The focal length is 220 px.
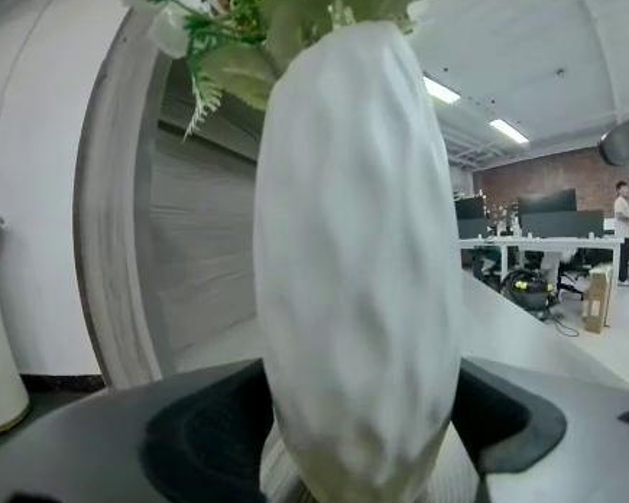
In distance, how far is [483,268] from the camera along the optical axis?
241.9 centimetres

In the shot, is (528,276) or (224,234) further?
(528,276)

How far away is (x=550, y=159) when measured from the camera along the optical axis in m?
2.714

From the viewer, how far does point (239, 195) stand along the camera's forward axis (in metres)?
0.371

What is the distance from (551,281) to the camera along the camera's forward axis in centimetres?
154.6

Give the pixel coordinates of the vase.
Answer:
(359, 249)

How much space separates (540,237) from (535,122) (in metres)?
2.855

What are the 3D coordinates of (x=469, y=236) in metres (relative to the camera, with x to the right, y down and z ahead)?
(1.840, -0.194, 2.200)

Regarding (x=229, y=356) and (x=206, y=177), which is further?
(x=206, y=177)

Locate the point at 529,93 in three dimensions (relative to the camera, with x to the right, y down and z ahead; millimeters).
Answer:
(2828, -2289, 1704)

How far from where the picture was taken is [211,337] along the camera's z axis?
11.96 inches

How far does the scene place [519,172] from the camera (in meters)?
3.398

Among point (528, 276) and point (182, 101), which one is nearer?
point (182, 101)

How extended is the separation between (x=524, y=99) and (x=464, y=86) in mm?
1057

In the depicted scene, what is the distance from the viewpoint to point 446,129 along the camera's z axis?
3.112 metres

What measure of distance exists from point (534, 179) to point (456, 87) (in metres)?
3.107

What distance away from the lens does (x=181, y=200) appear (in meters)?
0.269

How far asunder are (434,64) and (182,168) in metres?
2.911
